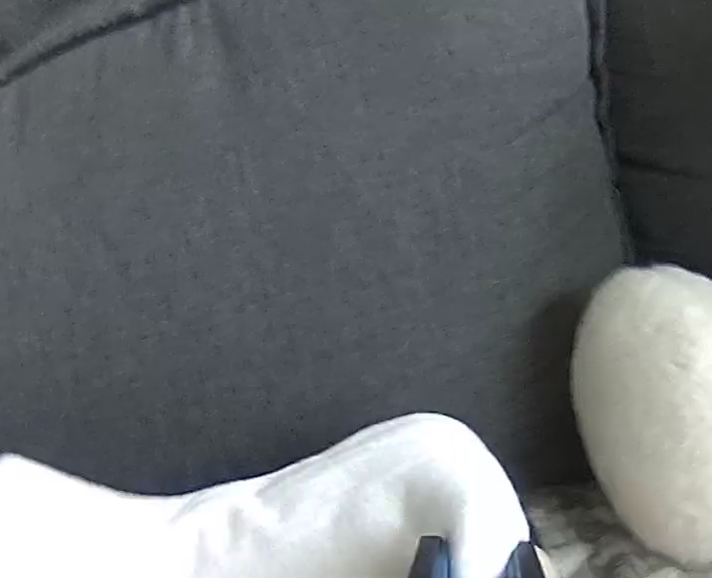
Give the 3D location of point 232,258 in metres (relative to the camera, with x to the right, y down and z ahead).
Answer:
(-0.052, -0.013, 0.310)

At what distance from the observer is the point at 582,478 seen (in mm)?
309

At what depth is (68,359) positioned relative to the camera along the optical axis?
1.059 ft

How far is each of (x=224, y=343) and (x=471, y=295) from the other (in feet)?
0.34

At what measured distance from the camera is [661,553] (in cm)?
24.7

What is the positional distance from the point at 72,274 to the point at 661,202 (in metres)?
0.28

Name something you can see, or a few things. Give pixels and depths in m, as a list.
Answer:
- dark grey sofa (191,193): 0.316 m
- white garment (270,522): 0.178 m

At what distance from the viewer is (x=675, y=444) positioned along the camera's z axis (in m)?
0.22

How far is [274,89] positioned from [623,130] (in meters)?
0.17

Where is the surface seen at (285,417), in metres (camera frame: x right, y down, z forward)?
(-0.030, 0.053, 0.308)

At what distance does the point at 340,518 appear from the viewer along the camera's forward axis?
0.17m

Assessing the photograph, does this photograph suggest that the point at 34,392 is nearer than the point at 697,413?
No

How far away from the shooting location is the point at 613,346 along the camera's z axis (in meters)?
0.25

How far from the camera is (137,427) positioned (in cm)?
31.8

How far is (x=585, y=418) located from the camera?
26.9 cm

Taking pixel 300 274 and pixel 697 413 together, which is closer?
pixel 697 413

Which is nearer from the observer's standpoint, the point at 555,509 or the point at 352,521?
the point at 352,521

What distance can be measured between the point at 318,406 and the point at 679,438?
5.84 inches
